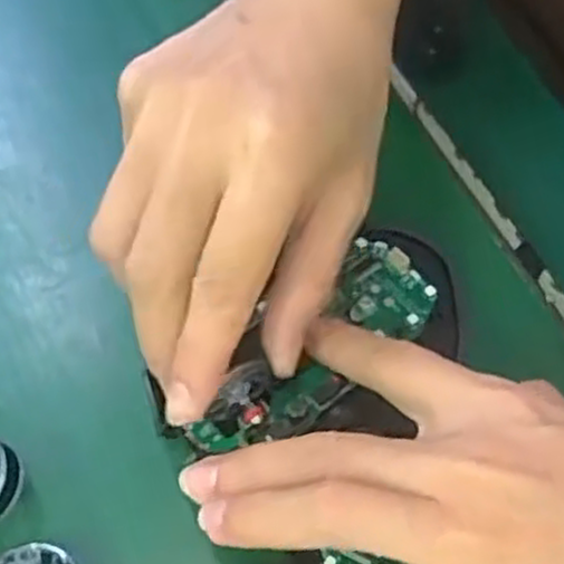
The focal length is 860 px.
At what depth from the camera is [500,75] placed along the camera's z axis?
1.135ft

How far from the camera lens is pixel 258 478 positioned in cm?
23.7

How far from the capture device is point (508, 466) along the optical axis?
0.207 meters

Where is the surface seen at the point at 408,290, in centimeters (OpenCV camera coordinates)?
(4.4, 0.3, 30.2)

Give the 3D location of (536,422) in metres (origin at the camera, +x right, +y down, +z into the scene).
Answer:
(0.065, 0.036, 0.215)

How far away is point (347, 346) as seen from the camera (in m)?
0.266

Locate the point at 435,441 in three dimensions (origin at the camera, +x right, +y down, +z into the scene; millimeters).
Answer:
(40, 42, 220)

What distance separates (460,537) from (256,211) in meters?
0.098

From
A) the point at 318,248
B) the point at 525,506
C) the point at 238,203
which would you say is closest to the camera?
the point at 525,506

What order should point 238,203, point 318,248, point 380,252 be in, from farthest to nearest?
point 380,252, point 318,248, point 238,203

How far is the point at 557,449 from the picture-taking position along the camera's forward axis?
0.684 ft

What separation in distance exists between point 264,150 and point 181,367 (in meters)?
0.065

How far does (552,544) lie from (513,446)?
0.026 m

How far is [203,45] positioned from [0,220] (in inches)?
4.56

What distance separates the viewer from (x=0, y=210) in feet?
1.061

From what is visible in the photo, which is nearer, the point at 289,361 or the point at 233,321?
the point at 233,321

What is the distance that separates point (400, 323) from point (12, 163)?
0.524 feet

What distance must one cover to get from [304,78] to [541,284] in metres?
0.133

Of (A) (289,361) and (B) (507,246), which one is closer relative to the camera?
(A) (289,361)

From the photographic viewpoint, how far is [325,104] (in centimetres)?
23.7

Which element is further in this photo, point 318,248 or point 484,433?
point 318,248

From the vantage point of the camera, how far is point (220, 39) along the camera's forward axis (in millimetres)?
252

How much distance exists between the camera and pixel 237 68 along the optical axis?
0.238 metres
